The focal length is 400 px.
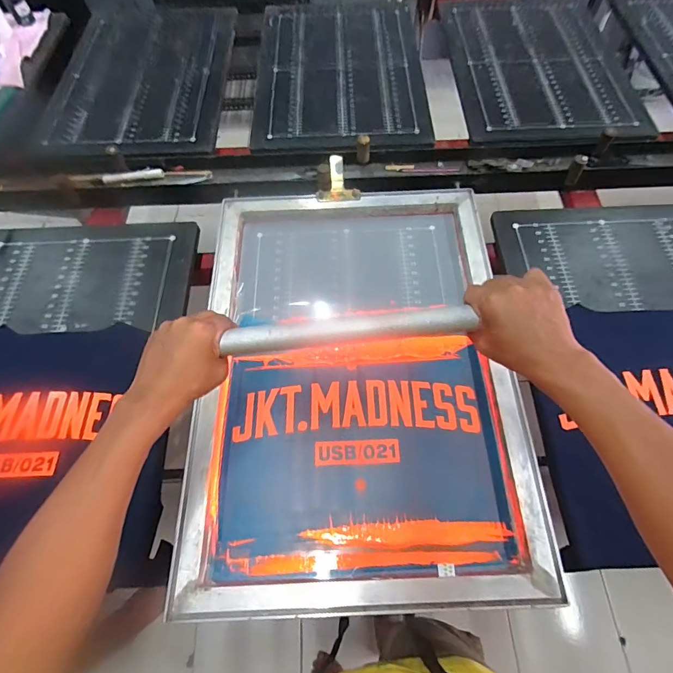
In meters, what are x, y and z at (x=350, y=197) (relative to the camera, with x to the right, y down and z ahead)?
(0.028, -0.259, 0.761)

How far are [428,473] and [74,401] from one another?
1.745 feet

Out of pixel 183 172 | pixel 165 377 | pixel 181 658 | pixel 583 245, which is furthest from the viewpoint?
pixel 181 658

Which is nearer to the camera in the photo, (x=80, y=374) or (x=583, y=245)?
(x=80, y=374)

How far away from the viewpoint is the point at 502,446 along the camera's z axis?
0.544 metres

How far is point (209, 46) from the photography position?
3.331ft

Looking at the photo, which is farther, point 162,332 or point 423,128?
point 423,128

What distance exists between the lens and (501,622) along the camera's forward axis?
1094mm

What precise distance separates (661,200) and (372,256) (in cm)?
56.2

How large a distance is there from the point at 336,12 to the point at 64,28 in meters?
0.720

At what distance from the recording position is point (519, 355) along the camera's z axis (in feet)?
1.214

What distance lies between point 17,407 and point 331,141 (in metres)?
0.723

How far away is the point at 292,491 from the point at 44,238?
0.675 metres

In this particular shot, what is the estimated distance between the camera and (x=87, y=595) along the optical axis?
327 mm

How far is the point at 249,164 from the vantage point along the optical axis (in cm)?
84.4

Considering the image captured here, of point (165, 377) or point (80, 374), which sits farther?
point (80, 374)

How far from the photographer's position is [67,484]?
0.347m

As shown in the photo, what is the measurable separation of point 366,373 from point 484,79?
0.786 m

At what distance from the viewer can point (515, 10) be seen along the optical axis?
1.050m

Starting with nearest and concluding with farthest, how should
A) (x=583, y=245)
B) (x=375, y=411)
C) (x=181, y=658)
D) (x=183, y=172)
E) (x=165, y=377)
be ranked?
(x=165, y=377) < (x=375, y=411) < (x=583, y=245) < (x=183, y=172) < (x=181, y=658)

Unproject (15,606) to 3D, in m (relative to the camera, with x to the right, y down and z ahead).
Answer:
(-0.231, 0.195, 0.294)

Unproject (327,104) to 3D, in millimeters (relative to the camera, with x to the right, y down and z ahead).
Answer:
(-18, -514, 914)

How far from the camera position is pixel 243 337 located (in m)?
0.433
